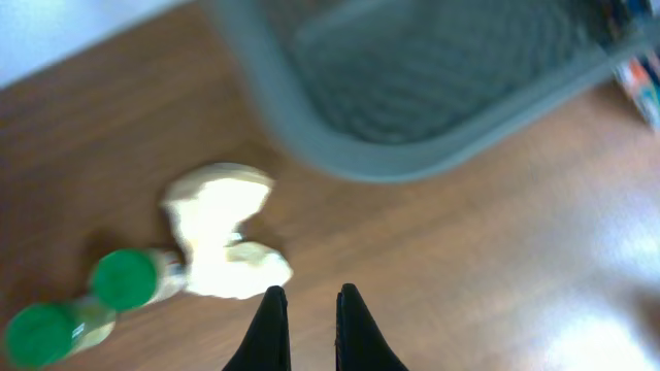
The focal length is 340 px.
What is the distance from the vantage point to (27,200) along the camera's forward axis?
0.484 m

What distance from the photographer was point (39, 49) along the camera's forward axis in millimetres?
489

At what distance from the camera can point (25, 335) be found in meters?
0.361

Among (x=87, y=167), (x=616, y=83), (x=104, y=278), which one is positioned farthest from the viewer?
(x=87, y=167)

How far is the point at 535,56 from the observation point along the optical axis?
1.422 feet

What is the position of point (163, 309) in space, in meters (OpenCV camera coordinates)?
(-0.221, 0.162, 0.438)

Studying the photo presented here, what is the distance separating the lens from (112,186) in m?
0.474

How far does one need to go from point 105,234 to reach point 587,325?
2.053 ft

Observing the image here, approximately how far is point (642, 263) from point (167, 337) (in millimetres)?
591

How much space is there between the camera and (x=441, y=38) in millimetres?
443

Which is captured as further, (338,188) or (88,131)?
(88,131)

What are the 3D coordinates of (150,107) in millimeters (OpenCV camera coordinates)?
(-265, -116, 487)

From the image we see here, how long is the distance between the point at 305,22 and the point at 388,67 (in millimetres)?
128

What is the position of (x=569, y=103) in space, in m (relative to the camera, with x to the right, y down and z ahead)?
(0.309, -0.107, 0.429)

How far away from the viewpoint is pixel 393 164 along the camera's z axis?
0.417m

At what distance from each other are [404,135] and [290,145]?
153 millimetres

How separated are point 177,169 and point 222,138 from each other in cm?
7.6

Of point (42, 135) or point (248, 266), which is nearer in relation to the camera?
point (248, 266)

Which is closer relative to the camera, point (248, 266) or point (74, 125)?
point (248, 266)

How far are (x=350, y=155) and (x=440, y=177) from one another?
0.396ft

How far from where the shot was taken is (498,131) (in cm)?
42.5

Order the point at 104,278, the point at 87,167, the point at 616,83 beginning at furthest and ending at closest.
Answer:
1. the point at 87,167
2. the point at 616,83
3. the point at 104,278

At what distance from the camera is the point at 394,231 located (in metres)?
0.425
